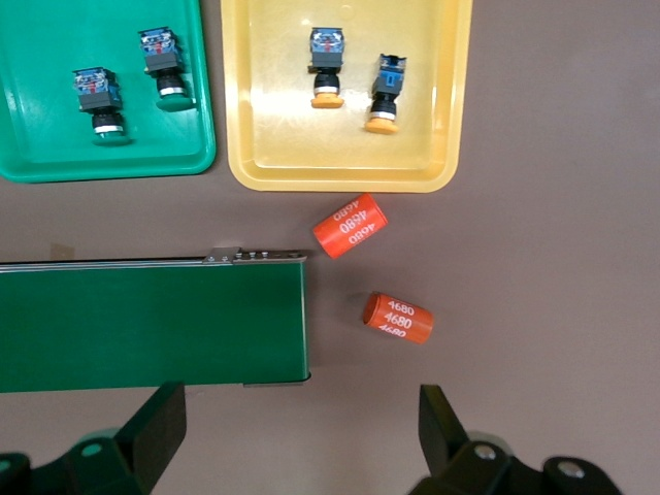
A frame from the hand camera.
Find the distance between pixel (143, 21) and pixel (53, 156).
[1] 91 millimetres
[2] 190 millimetres
=> [2]
How distant is pixel (640, 120) from pixel (240, 200)?
[1] 504 millimetres
[2] 927 millimetres
=> [1]
Tell me the distance between the camera and pixel (593, 237).
[1] 524 millimetres
[2] 819 millimetres
=> [1]
which is nearer, pixel (240, 200) or pixel (218, 436)
[1] pixel (240, 200)
[2] pixel (218, 436)
=> [1]
Distance between pixel (437, 227) and pixel (593, 237) please
[1] 134 millimetres
[2] 211 millimetres
=> [2]
How much distance separates the camera from pixel (143, 21)?
[1] 201 millimetres
[2] 438 millimetres
=> [2]
What's the distance to pixel (53, 156) from the camera position?
[1] 1466 millimetres
[2] 469 millimetres
[3] 829 millimetres
[4] 265 millimetres
=> [2]
How far into the scene is pixel (640, 120), counting from the camera?
[1] 335 millimetres
[2] 488 millimetres
=> [2]
